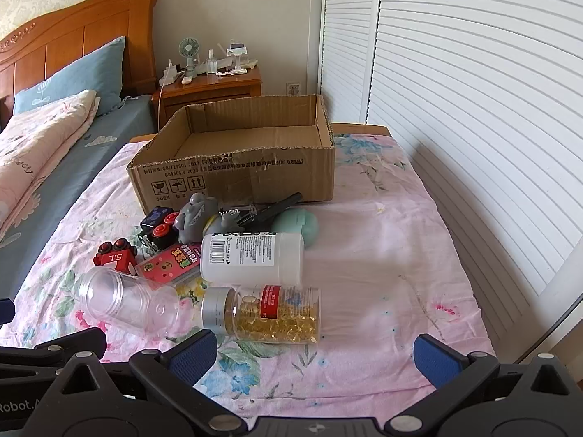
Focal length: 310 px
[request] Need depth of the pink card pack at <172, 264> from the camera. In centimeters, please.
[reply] 29.0 centimeters
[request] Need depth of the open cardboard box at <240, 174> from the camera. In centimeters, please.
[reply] 33.2 centimeters
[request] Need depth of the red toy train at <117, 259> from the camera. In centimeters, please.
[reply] 27.0 centimeters
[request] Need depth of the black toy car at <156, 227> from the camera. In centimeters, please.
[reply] 30.1 centimeters
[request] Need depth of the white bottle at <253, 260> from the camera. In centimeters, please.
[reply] 23.5 centimeters
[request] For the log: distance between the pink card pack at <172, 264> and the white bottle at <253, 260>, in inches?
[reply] 4.4 inches
